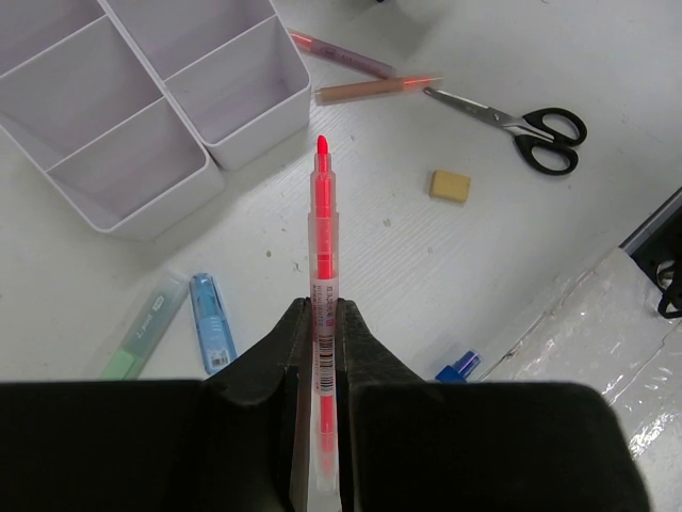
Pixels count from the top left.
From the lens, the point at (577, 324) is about 377mm away.
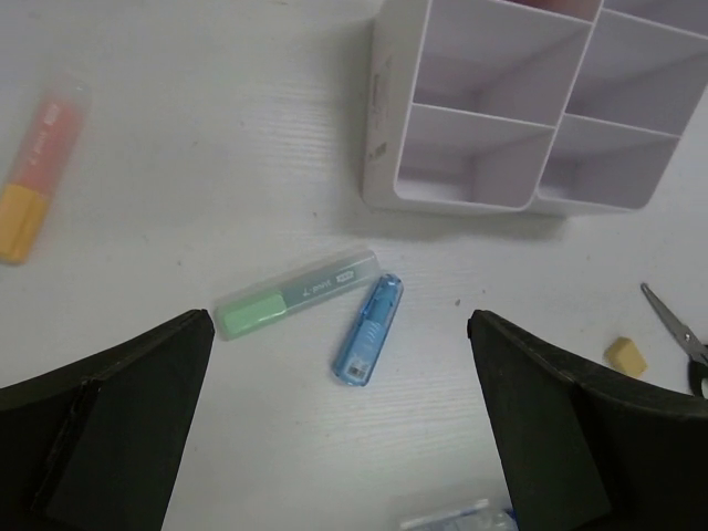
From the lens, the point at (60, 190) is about 267mm away.
